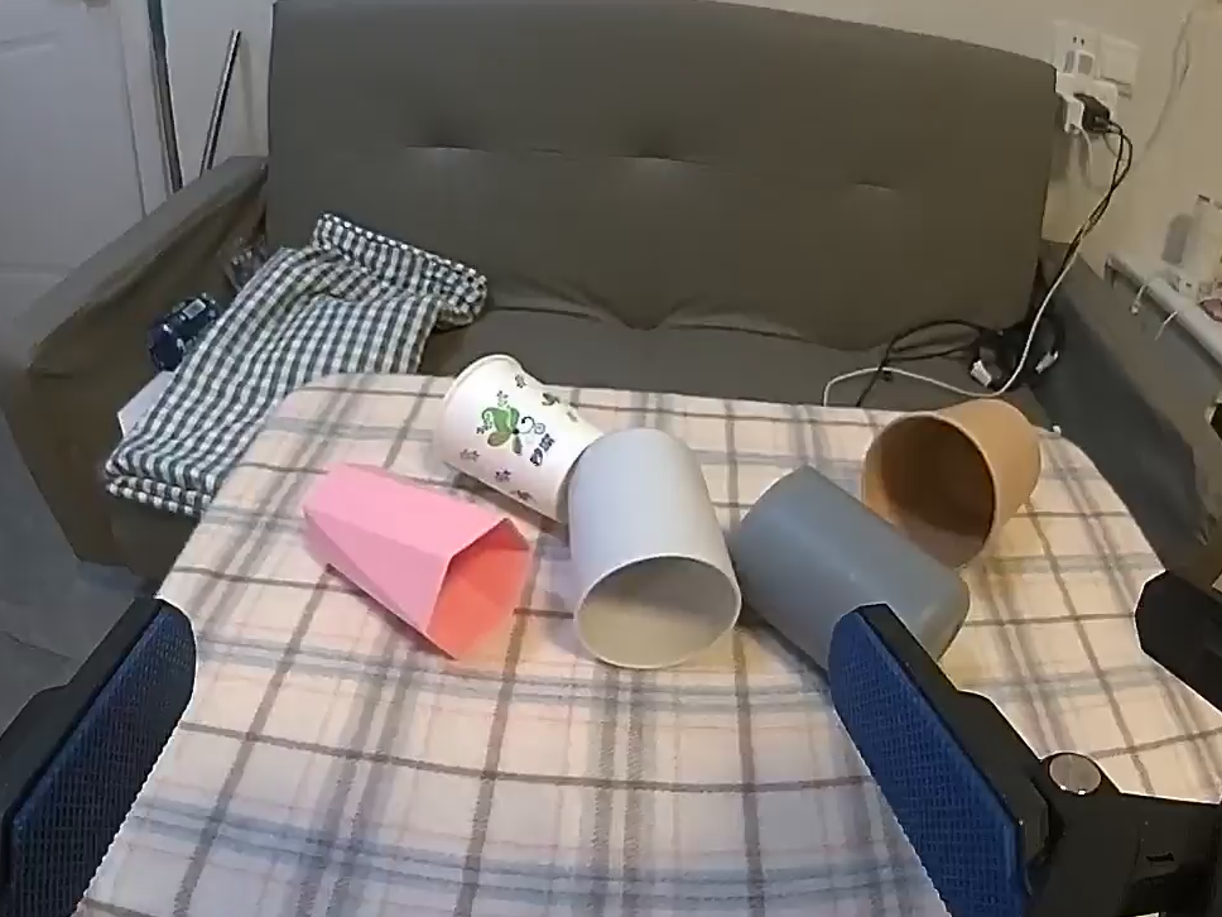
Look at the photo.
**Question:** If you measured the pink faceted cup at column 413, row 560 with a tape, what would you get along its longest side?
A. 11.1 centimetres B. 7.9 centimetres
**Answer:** A

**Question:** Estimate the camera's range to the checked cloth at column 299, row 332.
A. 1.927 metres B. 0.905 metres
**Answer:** B

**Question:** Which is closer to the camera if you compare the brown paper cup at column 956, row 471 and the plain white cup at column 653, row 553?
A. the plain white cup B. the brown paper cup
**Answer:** A

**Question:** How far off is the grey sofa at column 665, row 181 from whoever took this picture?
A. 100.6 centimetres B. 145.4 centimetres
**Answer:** A

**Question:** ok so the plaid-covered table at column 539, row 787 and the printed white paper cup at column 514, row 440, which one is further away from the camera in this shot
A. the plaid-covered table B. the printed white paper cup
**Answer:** B

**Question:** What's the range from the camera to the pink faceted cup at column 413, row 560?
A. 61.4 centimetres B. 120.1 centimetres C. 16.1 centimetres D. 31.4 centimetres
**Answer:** D

